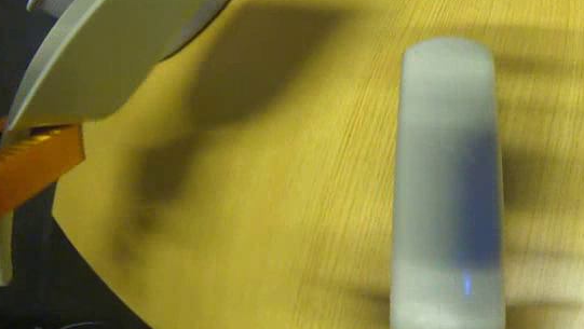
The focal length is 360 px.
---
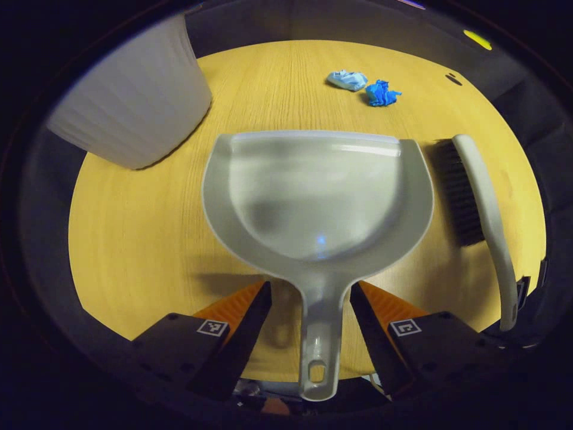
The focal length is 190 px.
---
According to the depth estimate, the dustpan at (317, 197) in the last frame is 15.6 centimetres from the camera.
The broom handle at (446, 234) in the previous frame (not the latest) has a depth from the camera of 9.2 centimetres.
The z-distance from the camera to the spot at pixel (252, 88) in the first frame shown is 29.2 centimetres.
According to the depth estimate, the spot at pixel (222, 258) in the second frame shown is 16.1 centimetres from the camera.
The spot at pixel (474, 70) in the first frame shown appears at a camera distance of 10.7 centimetres.
